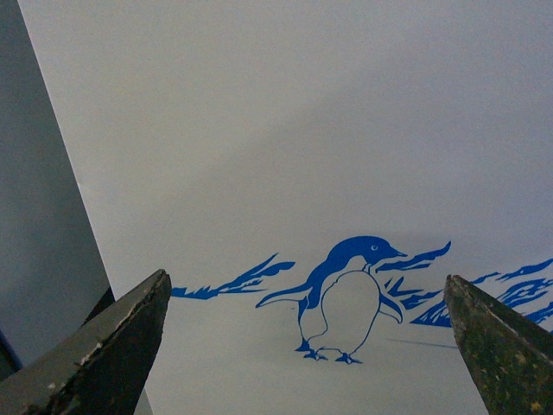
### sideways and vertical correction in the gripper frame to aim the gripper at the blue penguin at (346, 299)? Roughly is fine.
4 cm to the right and 11 cm down.

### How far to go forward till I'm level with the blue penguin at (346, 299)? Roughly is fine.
Around 10 cm.

